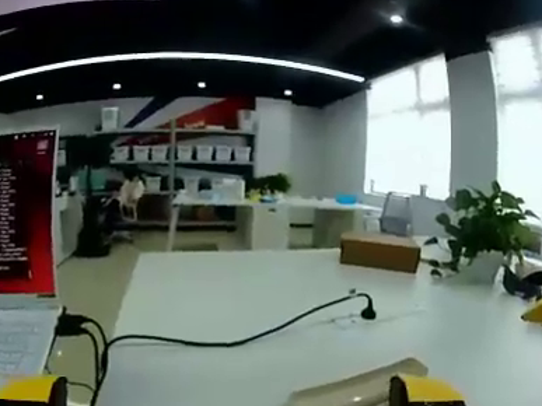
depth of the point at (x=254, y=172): 582.6 centimeters
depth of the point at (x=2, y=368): 16.2 centimeters
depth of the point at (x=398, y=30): 297.9 centimeters
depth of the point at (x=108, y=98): 535.7 centimeters
